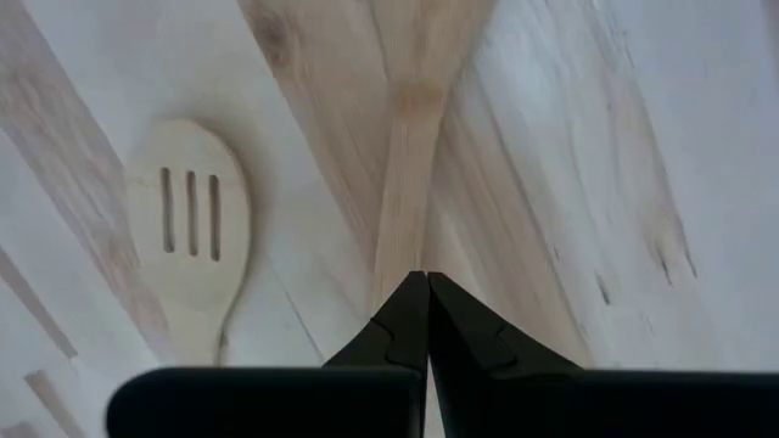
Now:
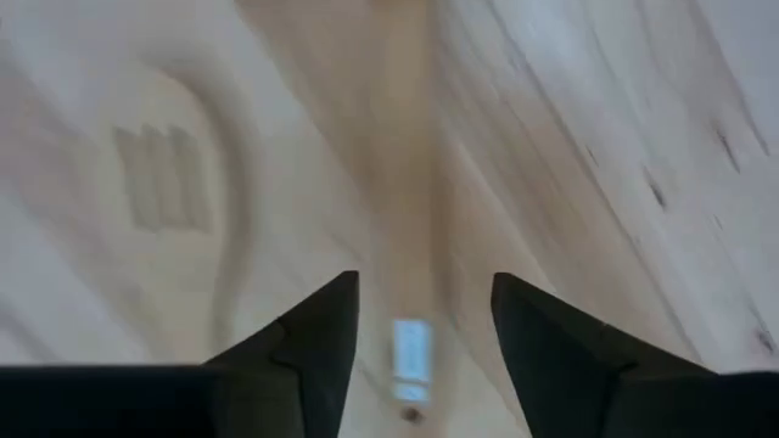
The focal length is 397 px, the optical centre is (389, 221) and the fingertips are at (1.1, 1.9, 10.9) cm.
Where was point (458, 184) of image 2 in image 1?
[441, 252]
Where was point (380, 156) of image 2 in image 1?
[380, 220]
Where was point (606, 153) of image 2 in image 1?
[569, 257]
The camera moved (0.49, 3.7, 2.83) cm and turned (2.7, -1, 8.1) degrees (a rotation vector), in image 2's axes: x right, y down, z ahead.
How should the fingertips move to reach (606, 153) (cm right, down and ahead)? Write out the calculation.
In image 1: (569, 257)
Lens distortion: small
Corrected for the turn = (569, 257) rotated by (-2.7, 1, -8.1) degrees = (583, 250)
Shift in y = 250 − 153 = 97 px
Pixels from centre = 250 − 221 = 29 px
Depth = (focal length × move down − pixels from centre × move ahead) / shift = (397 × 3.7 − 29 × 2.83) / 97 = (1468.9 − 82.07) / 97 = 1386.83 / 97 = 14.3 cm
Right of the camera = (x − centre x) × depth / focal length = (606 − 389) × 14.3 / 397 = 7.8 cm
Down from the camera = (y − centre y) × depth / focal length = (153 − 221) × 14.3 / 397 = -2.4 cm
Offset = (right, down, depth) − fingertips = (7.8, -2.4, 14.3) − (1.1, 1.9, 10.9) = (6.7, -4.3, 3.4) cm
Would the fingertips close on that exact spot? no
